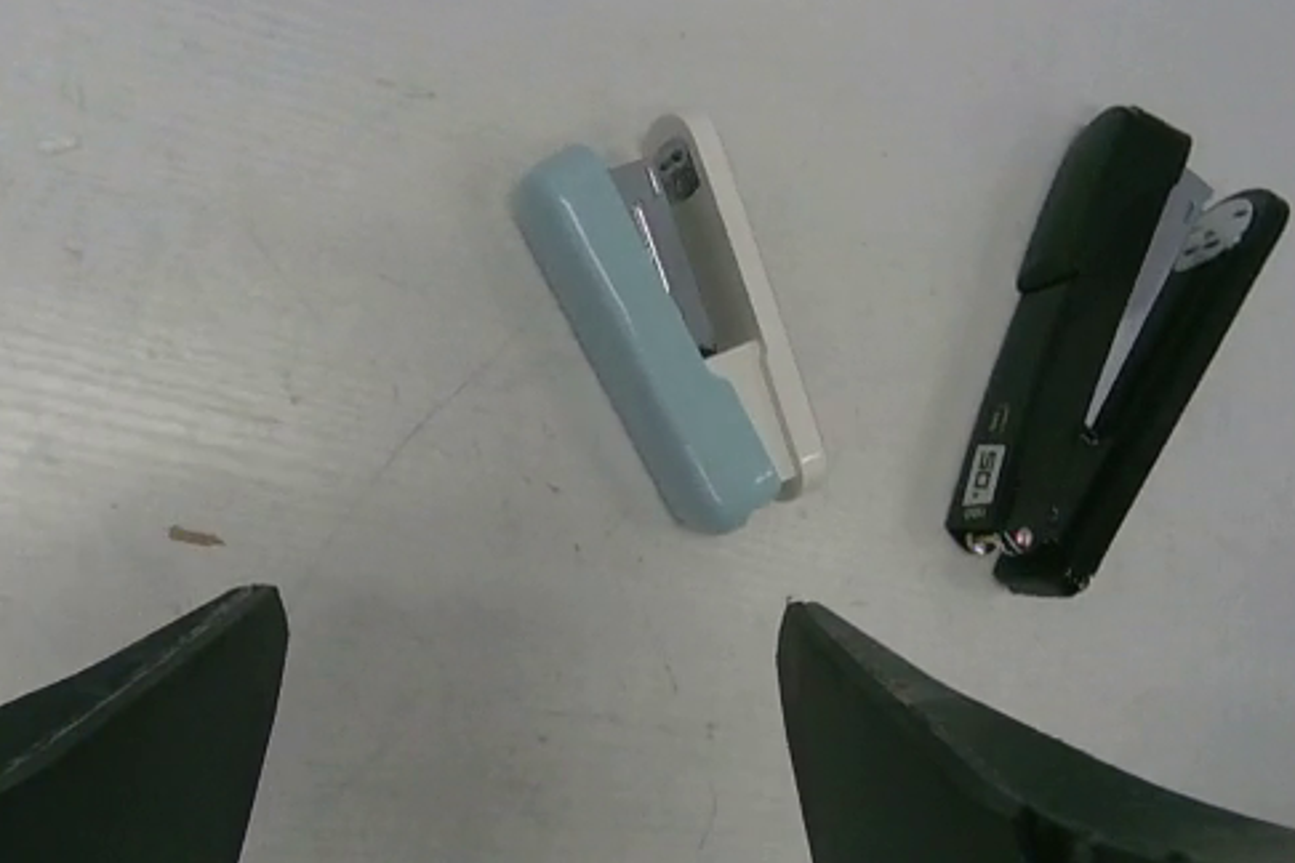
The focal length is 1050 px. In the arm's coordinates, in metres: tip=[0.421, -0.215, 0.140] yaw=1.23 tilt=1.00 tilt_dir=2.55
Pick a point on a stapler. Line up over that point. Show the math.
Stapler: at (1139, 273)
Spot straight below the gripper: (376, 595)
Offset right in the picture ≈ 0.220 m
Offset up in the picture ≈ 0.097 m
Picture right, in the arm's axes = (cos(yaw), sin(yaw)) = (cos(1.23), sin(1.23)) = (0.334, 0.942)
Picture up, in the arm's axes = (-sin(yaw), cos(yaw)) = (-0.942, 0.334)
Move = offset right × picture right + offset up × picture up = 0.220 × (0.334, 0.942) + 0.097 × (-0.942, 0.334) = (-0.018, 0.240) m
New position = tip + move = (0.421, -0.215) + (-0.018, 0.240) = (0.403, 0.025) m
Distance to move = √((-0.018)² + 0.240²) = 0.241 m
Lined up before moving (within 0.02 m)? 0.241 ≥ 0.02, so no
